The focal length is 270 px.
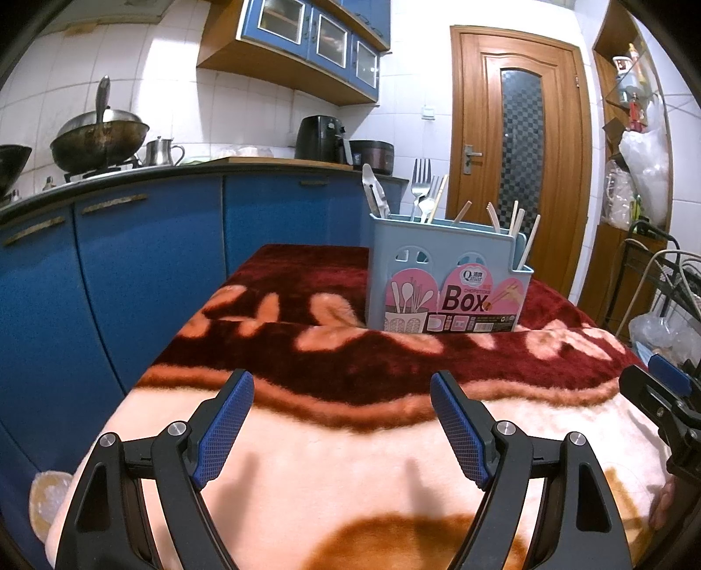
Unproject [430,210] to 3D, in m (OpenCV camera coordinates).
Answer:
(0.097, -0.102, 0.285)

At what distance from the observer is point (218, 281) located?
0.667 meters

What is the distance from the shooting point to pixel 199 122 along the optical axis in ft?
2.758

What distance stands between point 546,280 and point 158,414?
1.732 metres

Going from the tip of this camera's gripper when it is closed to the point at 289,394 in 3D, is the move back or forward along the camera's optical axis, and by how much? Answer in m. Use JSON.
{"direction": "forward", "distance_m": 0.049}

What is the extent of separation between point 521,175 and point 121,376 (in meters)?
1.886

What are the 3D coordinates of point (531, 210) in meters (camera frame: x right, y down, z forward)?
(1.055, -0.505, 1.201)

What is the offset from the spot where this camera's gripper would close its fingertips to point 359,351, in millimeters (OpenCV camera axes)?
(13, 9, 99)

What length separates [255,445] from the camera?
13.8cm

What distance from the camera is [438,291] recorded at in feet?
0.823

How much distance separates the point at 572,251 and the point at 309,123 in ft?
5.147

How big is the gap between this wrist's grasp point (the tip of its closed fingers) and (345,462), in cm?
5.6

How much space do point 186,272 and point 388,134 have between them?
1.483 m

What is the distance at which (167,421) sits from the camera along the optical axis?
14.0 centimetres

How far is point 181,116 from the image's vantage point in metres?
0.763

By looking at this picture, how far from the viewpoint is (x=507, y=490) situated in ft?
0.147

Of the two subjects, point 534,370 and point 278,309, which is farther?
point 278,309

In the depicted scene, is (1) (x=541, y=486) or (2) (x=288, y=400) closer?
(1) (x=541, y=486)

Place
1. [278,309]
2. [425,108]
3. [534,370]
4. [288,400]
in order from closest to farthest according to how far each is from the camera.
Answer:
[288,400], [534,370], [278,309], [425,108]

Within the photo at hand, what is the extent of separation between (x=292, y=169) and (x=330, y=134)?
535 millimetres

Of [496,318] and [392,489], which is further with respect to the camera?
[496,318]

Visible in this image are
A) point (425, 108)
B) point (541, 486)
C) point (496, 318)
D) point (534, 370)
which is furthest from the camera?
point (425, 108)

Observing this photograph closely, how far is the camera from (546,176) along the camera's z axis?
1.075 metres

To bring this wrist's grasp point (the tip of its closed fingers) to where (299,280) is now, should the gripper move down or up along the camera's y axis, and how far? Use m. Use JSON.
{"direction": "up", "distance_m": 0.063}

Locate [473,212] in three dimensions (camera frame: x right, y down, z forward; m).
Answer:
(0.748, -0.507, 1.391)

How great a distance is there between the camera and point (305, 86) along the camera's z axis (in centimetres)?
114.1

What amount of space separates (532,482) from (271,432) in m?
0.166
